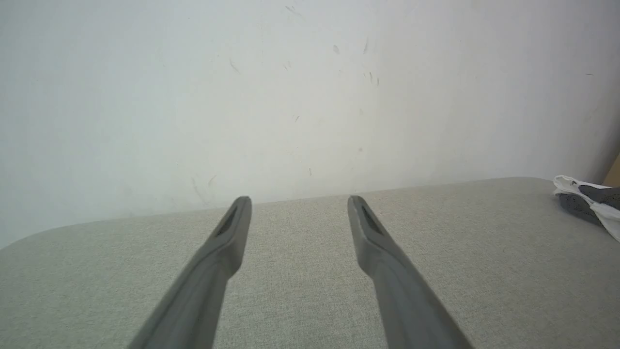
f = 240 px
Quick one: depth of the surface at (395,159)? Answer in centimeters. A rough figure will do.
Approximately 61 centimeters.

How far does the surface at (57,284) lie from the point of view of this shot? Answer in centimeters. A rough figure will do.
About 26 centimeters.

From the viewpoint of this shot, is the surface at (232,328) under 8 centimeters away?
no

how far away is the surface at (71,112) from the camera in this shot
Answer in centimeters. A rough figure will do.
That's 43 centimeters.

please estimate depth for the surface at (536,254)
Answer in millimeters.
The camera is 258 millimeters from the surface at (536,254).

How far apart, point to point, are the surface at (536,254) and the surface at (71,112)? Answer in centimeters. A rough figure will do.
Roughly 76 centimeters in a straight line.

